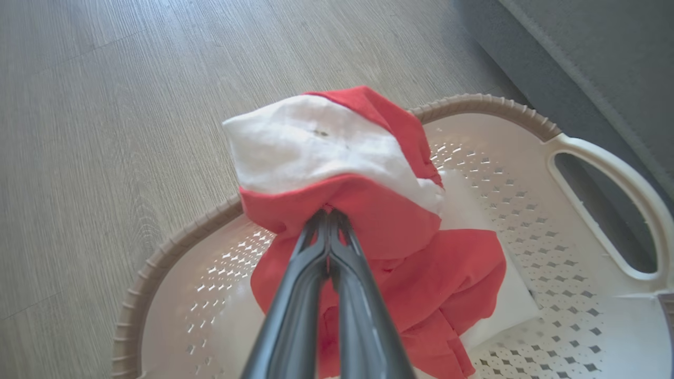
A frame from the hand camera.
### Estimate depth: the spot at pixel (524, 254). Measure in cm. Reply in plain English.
The spot at pixel (524, 254) lies at roughly 22.6 centimeters from the camera.

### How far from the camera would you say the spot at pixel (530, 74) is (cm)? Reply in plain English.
The range from the camera to the spot at pixel (530, 74) is 27.8 centimeters.

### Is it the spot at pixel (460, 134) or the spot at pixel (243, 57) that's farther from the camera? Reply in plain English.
Between the spot at pixel (460, 134) and the spot at pixel (243, 57), the more distant from the lens is the spot at pixel (243, 57).

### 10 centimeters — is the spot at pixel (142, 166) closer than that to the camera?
no

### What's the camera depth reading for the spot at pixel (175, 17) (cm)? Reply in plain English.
In this image, the depth of the spot at pixel (175, 17) is roughly 38.7 centimeters.

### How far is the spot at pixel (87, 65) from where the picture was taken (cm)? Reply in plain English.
The spot at pixel (87, 65) lies at roughly 35.5 centimeters from the camera.

